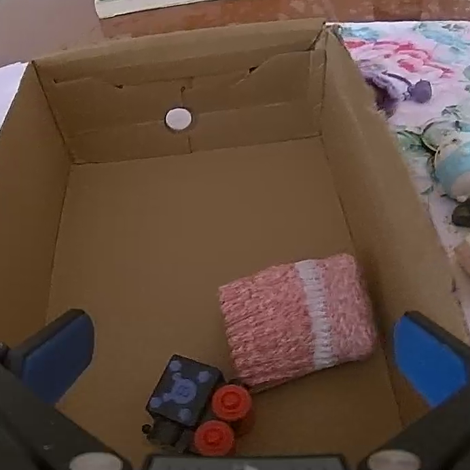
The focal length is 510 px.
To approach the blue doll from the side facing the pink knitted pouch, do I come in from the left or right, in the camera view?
left

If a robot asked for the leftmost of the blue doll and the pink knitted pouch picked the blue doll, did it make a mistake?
yes

